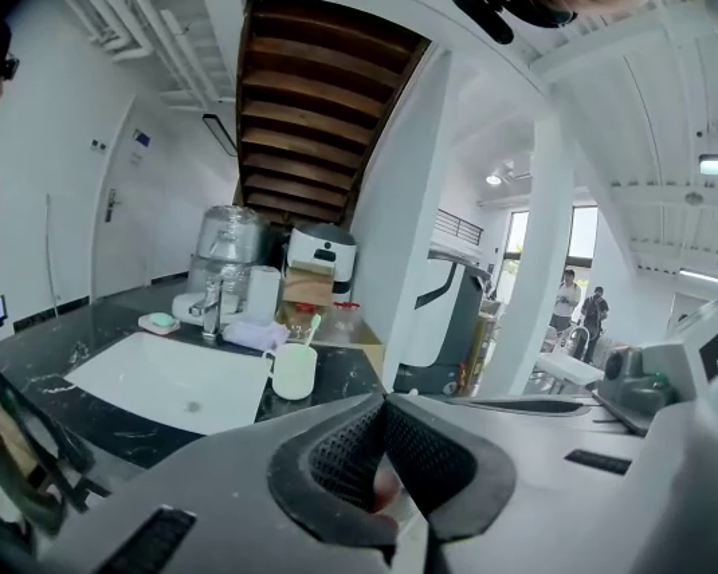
**Is it pixel (203, 291) or pixel (490, 227) that's farther from the camera?**
Pixel (490, 227), I'd say.

**Find the depth of pixel (273, 397).**
378mm, roughly.

**Which has more distance from the camera: pixel (196, 310) or pixel (452, 345)?**
The more distant is pixel (452, 345).

**Pixel (203, 291) is how far from pixel (490, 227)?**
Estimated: 6448mm.

**Work out how far pixel (541, 164) is from the camera's viewpoint.**
Maybe 1028mm.

**How far do you reckon pixel (218, 376) is from pixel (196, 310)?**
Estimated: 172mm.

